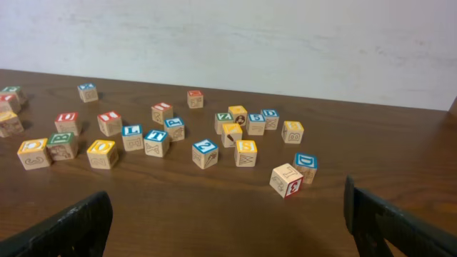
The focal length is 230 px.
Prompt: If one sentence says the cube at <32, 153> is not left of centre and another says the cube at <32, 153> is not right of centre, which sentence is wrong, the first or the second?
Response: The first

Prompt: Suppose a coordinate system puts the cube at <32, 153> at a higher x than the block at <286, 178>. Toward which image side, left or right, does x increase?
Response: Left

